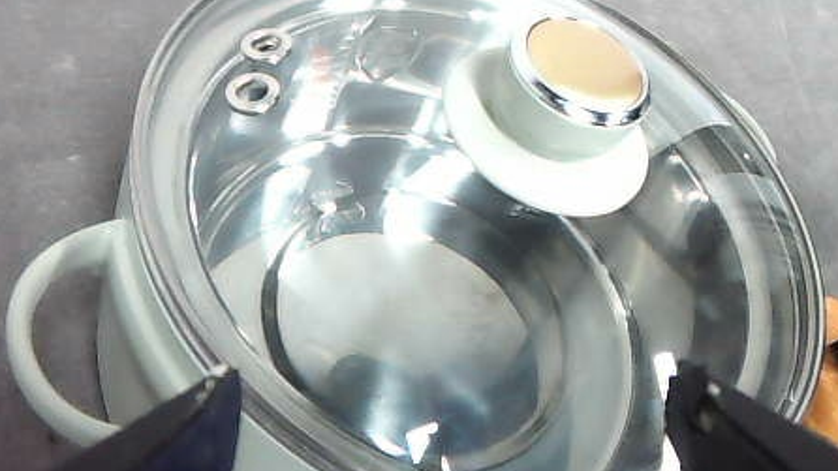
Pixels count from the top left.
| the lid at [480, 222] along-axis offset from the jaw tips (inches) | 11 |
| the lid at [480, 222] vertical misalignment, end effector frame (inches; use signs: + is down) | 3 |
